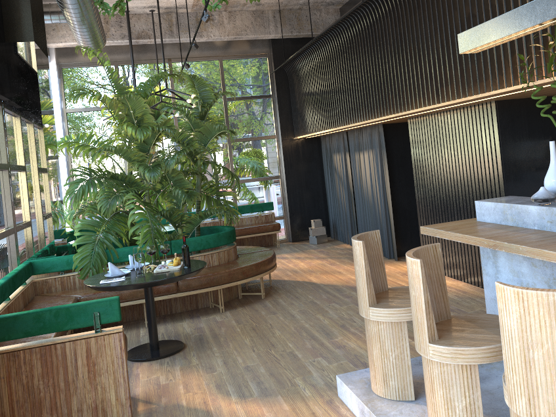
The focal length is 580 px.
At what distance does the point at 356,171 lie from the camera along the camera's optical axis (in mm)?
9664

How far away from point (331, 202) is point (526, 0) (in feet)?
23.6

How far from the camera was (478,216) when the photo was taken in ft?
14.0

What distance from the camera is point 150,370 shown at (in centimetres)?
521

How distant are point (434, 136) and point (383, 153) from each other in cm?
151

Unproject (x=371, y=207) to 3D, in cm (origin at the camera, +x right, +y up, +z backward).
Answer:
(149, 1, -926)

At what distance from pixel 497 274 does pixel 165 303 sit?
13.6 ft

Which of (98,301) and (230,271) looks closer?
(98,301)

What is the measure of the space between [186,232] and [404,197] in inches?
132

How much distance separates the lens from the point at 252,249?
8107mm

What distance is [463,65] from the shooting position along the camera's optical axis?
521 cm

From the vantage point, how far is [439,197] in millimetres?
7095

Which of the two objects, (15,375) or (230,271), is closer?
(15,375)

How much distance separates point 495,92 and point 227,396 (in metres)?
3.21

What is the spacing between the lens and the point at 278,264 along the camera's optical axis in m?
9.39

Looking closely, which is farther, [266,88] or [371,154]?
[266,88]

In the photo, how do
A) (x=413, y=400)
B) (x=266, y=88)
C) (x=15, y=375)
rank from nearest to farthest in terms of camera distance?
(x=413, y=400), (x=15, y=375), (x=266, y=88)

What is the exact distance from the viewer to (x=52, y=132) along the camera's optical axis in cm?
742

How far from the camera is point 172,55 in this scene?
1103 cm

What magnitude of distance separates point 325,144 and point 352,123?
111 inches

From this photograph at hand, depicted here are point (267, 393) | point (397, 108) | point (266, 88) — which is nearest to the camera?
point (267, 393)

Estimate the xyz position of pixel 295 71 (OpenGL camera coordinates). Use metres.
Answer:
(0.32, 2.59, -10.91)

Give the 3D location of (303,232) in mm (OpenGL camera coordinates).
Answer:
(516, -463, -11674)
